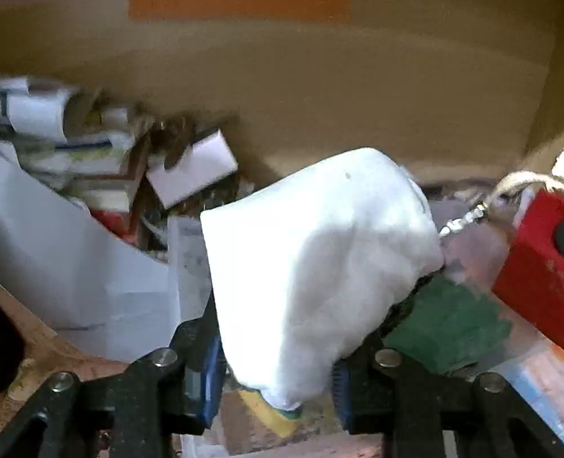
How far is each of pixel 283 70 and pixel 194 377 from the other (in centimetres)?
29.7

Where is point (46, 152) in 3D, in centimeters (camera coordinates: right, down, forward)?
(-16.0, -4.9, 19.3)

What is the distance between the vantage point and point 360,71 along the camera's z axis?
0.321m

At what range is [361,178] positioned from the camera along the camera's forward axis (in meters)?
0.100

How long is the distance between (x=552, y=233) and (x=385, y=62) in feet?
0.860

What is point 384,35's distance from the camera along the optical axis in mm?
298

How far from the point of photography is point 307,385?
0.082 metres

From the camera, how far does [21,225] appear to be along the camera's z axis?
0.185 m

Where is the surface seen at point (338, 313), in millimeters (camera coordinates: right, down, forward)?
(14, 21, 85)

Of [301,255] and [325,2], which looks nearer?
[301,255]

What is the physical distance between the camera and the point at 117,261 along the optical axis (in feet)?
0.834

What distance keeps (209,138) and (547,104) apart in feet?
1.487

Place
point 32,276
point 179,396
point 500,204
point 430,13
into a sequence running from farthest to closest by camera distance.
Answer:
1. point 500,204
2. point 430,13
3. point 32,276
4. point 179,396

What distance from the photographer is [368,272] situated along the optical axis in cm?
9.0

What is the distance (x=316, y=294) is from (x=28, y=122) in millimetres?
202

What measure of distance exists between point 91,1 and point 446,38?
359mm

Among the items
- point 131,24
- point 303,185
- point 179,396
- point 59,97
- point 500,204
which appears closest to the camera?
point 179,396

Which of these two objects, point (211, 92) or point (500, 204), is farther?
point (500, 204)

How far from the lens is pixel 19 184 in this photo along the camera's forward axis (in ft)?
0.592

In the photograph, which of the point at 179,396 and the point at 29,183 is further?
the point at 29,183

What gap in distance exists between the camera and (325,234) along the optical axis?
86mm

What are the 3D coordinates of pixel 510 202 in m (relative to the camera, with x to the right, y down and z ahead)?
(0.346, -0.034, 0.445)

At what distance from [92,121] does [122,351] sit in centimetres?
17.7
